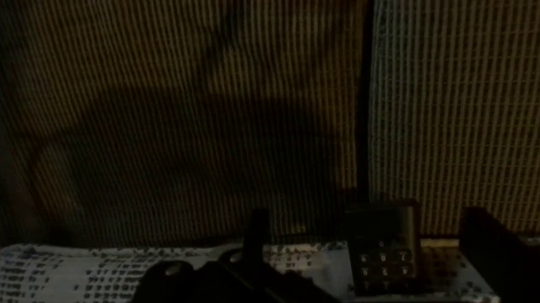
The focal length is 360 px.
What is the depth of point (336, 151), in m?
0.29
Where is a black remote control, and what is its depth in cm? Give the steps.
Position in the image: (381, 226)
Opposite edges: (380, 204), (384, 294)
Apparent size = sqrt((384 - 380)**2 + (294 - 204)**2) = 90 px
Actual size ~ 6.2 cm
Distance = focal length * actual size / apparent size = 360 * 6.2 / 90 = 24.8 cm
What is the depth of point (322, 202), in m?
0.31
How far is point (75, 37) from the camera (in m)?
0.29
